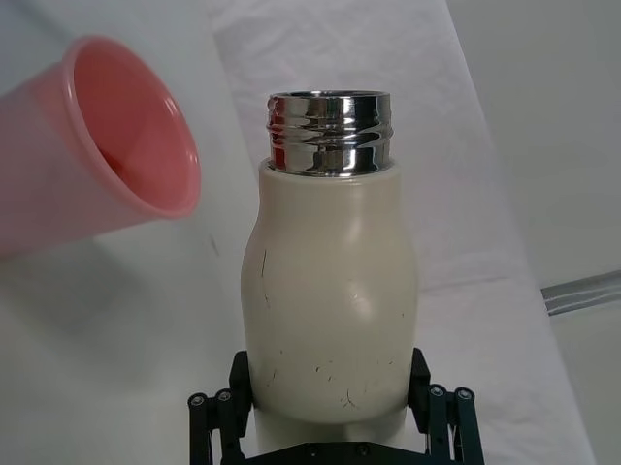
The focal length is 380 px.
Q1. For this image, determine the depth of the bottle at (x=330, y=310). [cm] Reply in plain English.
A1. I'd say 12.5 cm.

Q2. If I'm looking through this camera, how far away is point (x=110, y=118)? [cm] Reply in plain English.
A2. The camera is 16.2 cm from point (x=110, y=118).

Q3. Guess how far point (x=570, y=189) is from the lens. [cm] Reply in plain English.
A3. Point (x=570, y=189) sits about 69.2 cm away.

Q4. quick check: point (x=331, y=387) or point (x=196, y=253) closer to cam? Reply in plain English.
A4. Point (x=331, y=387).

